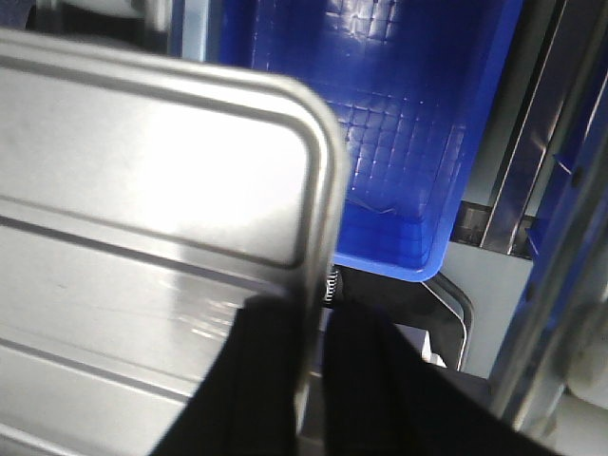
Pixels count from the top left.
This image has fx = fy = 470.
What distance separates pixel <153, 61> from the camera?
That's 10 cm.
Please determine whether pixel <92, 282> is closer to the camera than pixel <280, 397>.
No
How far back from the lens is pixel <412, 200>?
Looks like 65 cm.
